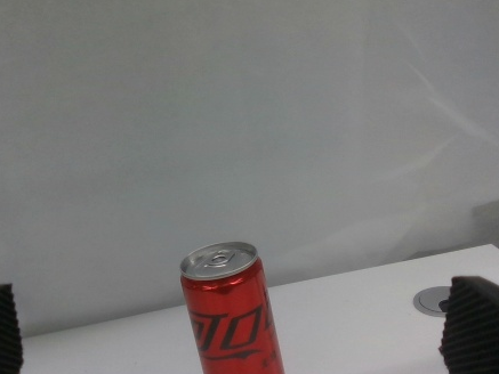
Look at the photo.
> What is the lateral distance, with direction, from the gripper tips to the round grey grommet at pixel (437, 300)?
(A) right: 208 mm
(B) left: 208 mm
A
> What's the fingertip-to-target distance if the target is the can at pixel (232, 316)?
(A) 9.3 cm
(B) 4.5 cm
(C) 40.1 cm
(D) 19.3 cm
D
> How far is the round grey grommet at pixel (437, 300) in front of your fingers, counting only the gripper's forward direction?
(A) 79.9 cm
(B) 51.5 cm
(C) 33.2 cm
C
